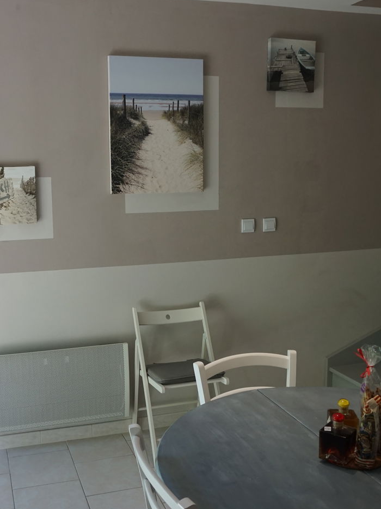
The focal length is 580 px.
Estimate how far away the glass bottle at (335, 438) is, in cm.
160.0
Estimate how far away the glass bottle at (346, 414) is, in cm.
169.4
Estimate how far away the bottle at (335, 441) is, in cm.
160.0
